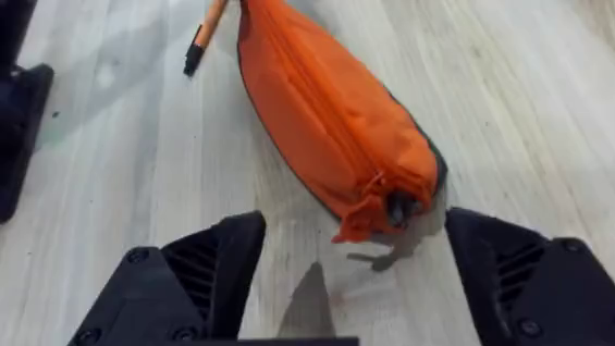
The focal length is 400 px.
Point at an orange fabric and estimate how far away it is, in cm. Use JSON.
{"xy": [352, 143], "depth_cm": 20.0}
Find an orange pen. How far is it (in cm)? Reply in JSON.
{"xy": [207, 28], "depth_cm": 40.4}
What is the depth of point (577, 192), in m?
0.237
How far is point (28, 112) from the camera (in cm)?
42.1
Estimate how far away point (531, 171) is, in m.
0.250
